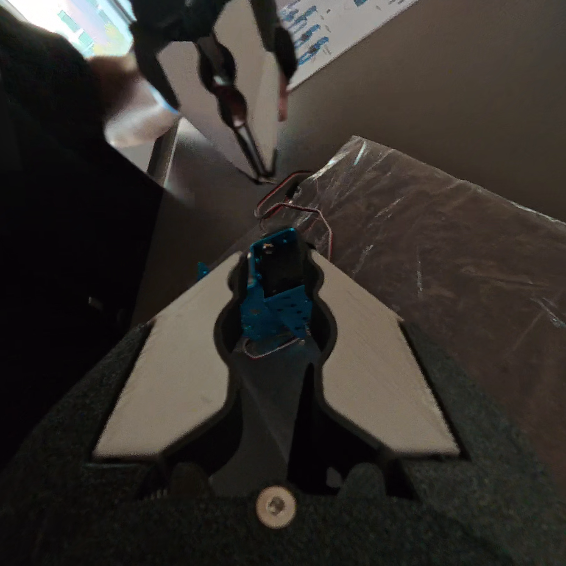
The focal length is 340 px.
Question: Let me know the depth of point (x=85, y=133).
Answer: approx. 32.4 cm

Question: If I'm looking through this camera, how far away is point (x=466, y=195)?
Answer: approx. 19.5 cm

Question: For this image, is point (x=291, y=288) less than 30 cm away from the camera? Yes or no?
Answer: yes

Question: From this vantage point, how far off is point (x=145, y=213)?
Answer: approx. 36.9 cm

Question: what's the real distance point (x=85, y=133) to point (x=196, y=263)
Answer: approx. 16.8 cm

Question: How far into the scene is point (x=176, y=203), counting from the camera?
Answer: approx. 37.6 cm

